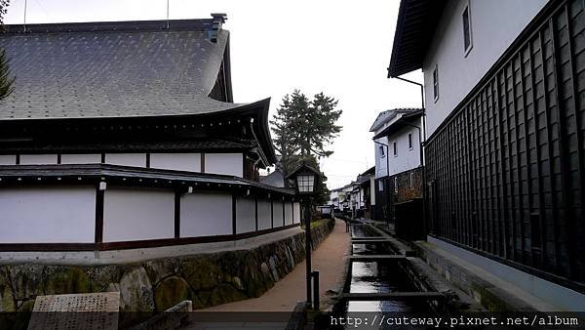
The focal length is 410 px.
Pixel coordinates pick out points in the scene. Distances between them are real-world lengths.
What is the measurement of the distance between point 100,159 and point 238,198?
477 centimetres

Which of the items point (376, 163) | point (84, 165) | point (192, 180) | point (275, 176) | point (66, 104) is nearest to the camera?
point (84, 165)

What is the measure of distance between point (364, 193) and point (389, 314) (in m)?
46.4

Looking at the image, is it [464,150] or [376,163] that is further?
[376,163]

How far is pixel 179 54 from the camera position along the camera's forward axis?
17812 mm

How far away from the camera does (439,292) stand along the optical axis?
9.33 meters

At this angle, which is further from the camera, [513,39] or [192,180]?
[192,180]

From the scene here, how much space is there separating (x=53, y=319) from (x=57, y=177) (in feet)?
13.5

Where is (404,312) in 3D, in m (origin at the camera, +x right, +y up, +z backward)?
(2.77, -3.67, -10.27)

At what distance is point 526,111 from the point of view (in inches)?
263

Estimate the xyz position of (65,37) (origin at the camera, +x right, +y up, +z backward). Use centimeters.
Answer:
(-1054, 592, -1922)

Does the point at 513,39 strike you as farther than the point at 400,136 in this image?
No

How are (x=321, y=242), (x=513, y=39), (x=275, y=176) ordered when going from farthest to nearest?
(x=275, y=176) → (x=321, y=242) → (x=513, y=39)

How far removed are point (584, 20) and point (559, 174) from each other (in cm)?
198

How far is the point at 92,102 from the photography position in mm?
13922

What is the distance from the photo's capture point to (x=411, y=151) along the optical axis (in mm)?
28469

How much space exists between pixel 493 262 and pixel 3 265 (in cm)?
1023

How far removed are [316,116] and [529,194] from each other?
41.6m

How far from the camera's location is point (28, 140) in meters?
13.4

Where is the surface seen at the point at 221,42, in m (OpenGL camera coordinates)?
(-3.29, 5.70, -19.25)

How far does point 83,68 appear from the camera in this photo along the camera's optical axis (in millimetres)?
16641

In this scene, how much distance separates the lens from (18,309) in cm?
816

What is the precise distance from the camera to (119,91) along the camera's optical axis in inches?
583
